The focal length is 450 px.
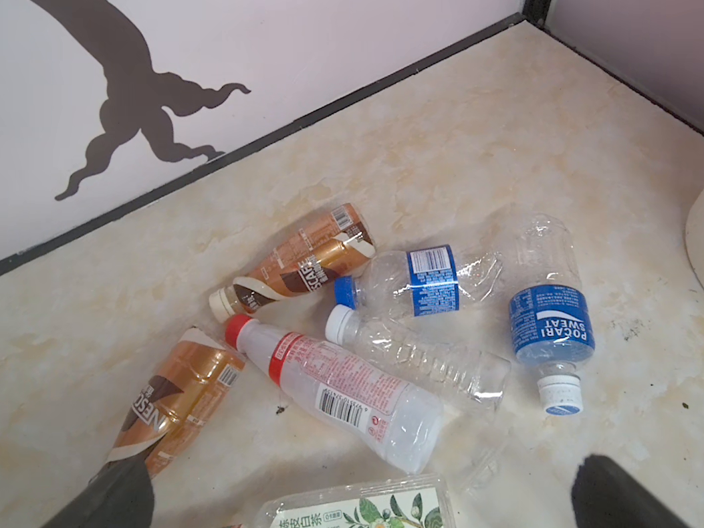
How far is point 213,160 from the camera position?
59.4 centimetres

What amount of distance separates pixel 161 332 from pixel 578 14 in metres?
0.724

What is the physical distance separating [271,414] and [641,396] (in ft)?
1.048

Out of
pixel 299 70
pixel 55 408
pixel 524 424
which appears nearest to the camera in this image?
pixel 524 424

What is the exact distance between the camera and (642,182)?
19.62 inches

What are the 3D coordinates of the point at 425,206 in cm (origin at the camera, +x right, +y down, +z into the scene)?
(8.4, -6.2, 50.4)

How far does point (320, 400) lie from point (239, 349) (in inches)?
3.96

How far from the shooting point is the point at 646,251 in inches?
17.94

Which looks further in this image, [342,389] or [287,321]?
[287,321]

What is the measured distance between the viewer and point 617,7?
611 mm

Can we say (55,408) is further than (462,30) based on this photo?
No

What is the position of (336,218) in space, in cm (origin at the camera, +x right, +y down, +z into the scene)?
(-1.4, -4.2, 42.6)

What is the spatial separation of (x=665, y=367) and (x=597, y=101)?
1.094 feet

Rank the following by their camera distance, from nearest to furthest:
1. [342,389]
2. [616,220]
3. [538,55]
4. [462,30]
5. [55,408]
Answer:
[342,389] < [55,408] < [616,220] < [538,55] < [462,30]

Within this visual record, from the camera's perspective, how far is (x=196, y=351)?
0.369m

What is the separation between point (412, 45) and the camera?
654 mm

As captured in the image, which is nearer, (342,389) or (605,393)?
(342,389)

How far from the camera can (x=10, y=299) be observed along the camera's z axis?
0.486 meters

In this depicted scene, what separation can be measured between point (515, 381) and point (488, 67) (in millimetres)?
420

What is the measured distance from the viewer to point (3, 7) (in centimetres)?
38.5

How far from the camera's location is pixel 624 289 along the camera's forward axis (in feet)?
1.437

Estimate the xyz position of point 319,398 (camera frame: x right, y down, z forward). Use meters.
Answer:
(-0.025, 0.097, 0.360)

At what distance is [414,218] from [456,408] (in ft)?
0.653
